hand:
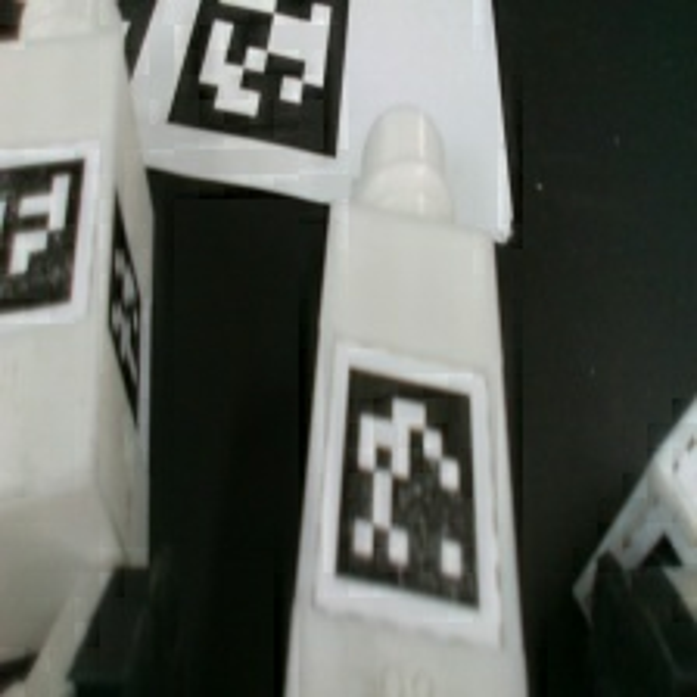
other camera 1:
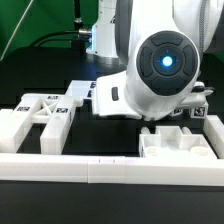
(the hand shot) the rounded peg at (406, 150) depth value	10.3 cm.
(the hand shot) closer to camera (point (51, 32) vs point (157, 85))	Point (51, 32).
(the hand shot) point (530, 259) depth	13.2 cm.
